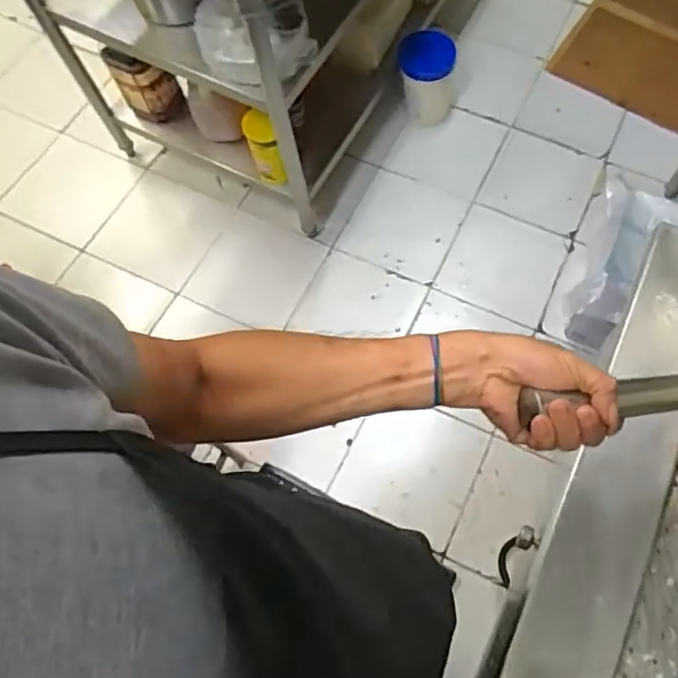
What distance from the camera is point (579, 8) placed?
1.738 metres

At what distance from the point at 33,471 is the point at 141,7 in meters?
1.320

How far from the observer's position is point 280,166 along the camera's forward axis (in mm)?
1455

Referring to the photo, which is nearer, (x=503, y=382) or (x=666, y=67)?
(x=503, y=382)

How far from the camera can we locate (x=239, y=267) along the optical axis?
1.722 m

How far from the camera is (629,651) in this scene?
0.604 meters

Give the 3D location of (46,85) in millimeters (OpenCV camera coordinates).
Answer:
(-795, -714, 1837)

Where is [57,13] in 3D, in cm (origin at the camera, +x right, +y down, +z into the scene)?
(-56.4, -67.6, 134.5)

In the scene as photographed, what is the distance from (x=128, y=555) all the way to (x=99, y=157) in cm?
173.5

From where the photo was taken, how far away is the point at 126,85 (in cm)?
155.4

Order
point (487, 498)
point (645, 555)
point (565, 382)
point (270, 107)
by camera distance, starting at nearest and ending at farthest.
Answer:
point (565, 382) → point (645, 555) → point (270, 107) → point (487, 498)

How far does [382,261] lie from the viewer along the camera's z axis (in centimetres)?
162.2

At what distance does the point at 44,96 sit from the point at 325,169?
812 millimetres

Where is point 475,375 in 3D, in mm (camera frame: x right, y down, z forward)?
(110, 28, 480)

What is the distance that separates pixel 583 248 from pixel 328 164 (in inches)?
28.96

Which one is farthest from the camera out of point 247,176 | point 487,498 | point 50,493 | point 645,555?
point 247,176

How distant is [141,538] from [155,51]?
4.151ft

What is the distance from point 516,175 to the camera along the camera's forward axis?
168.7 cm

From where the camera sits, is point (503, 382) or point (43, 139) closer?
point (503, 382)

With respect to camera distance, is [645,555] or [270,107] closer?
[645,555]

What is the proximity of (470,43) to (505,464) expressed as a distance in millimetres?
1229

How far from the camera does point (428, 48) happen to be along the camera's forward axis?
62.08 inches

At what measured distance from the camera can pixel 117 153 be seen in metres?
1.779
